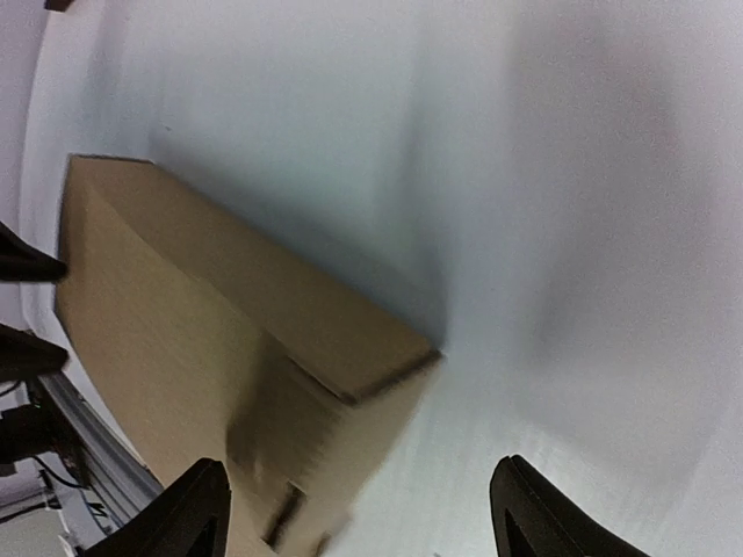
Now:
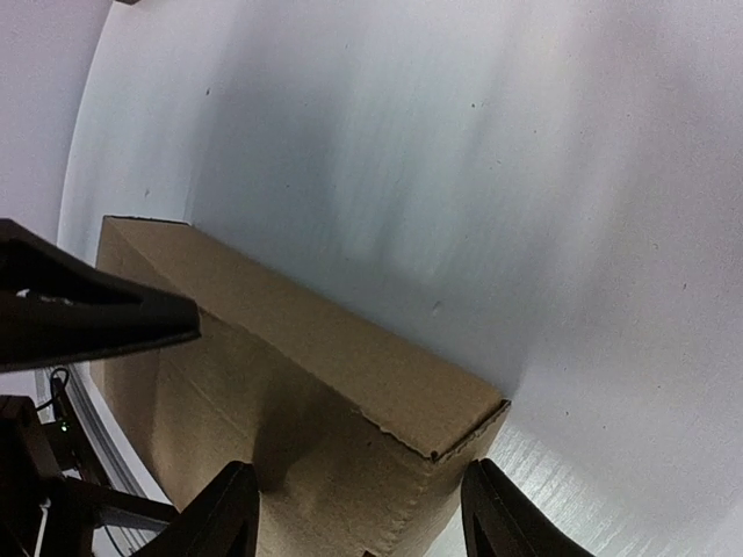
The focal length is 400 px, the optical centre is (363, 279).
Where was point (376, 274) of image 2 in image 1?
[234, 31]
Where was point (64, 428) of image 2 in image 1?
[38, 406]
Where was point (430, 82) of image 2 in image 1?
out of view
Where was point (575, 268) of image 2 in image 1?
out of view
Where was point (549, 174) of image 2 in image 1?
out of view
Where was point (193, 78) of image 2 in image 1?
[115, 20]
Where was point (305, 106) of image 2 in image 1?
out of view
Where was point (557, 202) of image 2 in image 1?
out of view
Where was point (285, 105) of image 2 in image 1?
out of view
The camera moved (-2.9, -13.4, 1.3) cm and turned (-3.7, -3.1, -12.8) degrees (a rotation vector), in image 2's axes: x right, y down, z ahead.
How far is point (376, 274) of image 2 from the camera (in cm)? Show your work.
Match in image 1: (234, 31)
Lens distortion: too large to triangulate
Depth: about 13.7 cm
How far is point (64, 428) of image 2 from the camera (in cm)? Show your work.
Match in image 1: (38, 406)
Lens distortion: too large to triangulate
Depth: about 35.7 cm
